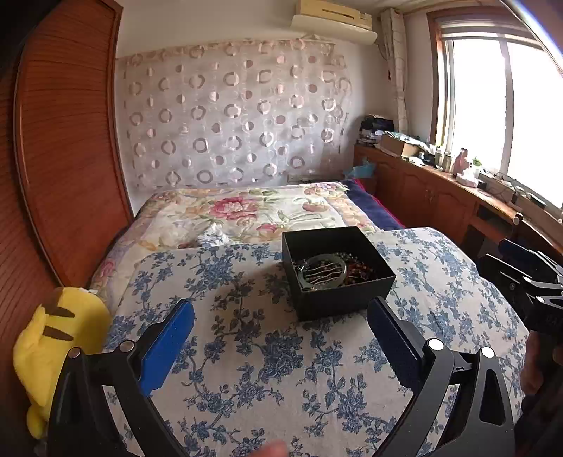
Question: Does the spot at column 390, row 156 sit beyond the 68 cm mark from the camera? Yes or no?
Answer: yes

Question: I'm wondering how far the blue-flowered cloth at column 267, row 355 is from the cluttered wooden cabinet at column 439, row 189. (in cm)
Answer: roughly 155.1 cm

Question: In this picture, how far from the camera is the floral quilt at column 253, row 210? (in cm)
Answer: That's 117.4 cm.

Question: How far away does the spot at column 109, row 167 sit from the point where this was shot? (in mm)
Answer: About 851 mm from the camera.

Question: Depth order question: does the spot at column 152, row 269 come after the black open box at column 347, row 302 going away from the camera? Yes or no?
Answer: yes

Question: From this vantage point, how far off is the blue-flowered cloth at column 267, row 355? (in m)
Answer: About 0.220 m.

